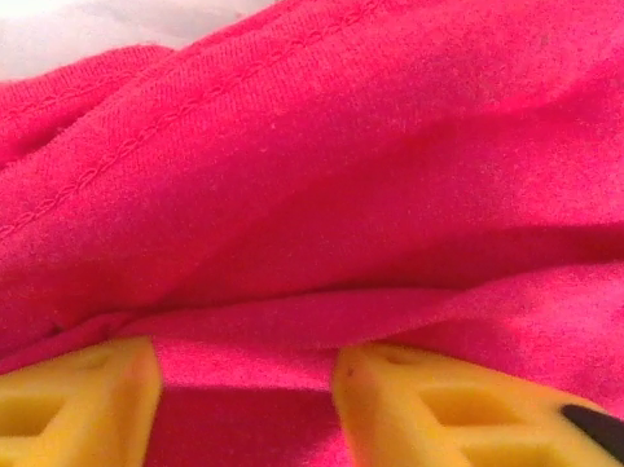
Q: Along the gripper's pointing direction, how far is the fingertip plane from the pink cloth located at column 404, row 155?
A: 0.015 m
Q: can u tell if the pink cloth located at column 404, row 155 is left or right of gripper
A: right
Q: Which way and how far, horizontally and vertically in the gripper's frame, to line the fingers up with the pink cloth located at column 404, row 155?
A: right: 0.029 m and up: 0.034 m
